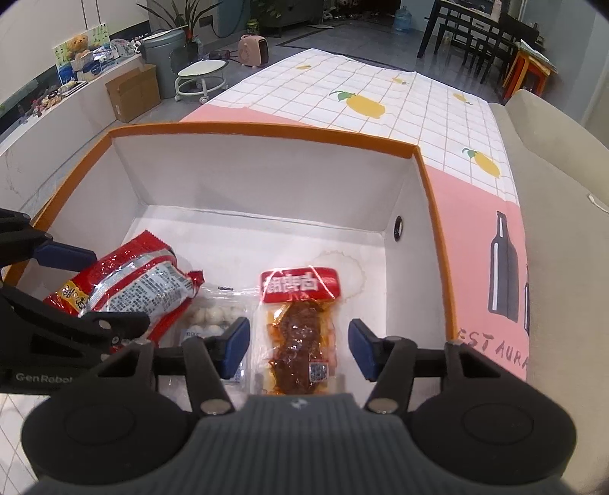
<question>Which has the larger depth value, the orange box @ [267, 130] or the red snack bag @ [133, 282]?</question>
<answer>the orange box</answer>
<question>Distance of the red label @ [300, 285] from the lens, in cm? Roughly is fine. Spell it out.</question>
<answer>twenty-three centimetres</answer>
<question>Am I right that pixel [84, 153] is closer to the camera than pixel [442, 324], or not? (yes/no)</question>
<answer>no</answer>
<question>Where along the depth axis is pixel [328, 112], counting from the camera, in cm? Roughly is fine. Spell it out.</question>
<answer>forty-four centimetres</answer>
